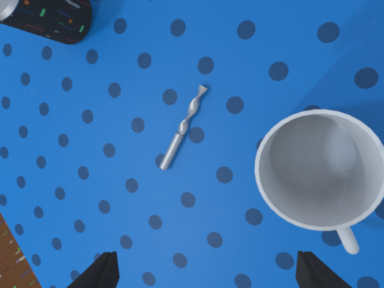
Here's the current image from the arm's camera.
larger camera distance the point at [54, 231] or the can @ [49, 18]	the point at [54, 231]
the mug @ [322, 171] z distance from camera	28.6 cm
distance from the point at [174, 7] to the can @ [49, 18]	14.4 cm
distance from the point at [257, 22] to the point at [54, 231]	41.8 cm
the point at [174, 7] z-depth	33.2 cm
